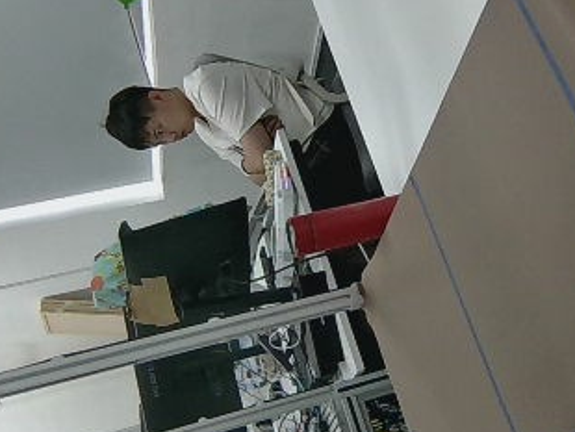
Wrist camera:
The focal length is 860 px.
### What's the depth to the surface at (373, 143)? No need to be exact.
Close to 5 ft.

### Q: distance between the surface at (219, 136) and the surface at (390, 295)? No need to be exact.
5 ft

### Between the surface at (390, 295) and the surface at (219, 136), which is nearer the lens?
The surface at (390, 295).

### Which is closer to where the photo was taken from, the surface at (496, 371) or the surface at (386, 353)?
The surface at (496, 371) is closer to the camera.

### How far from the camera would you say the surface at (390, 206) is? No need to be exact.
4 ft.

